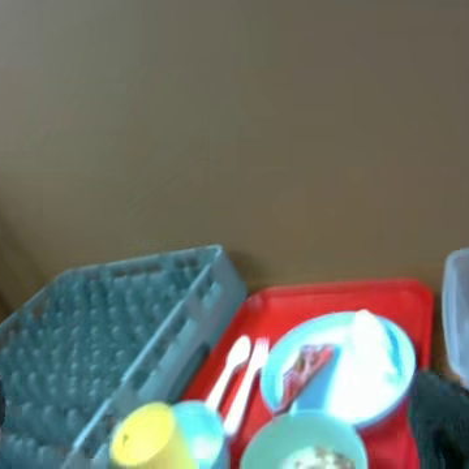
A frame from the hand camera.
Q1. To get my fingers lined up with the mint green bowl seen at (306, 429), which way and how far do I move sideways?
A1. Right: 10.4 centimetres.

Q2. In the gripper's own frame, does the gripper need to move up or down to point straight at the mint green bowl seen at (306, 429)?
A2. Down.

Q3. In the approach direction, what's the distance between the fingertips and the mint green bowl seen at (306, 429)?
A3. 24.3 centimetres.

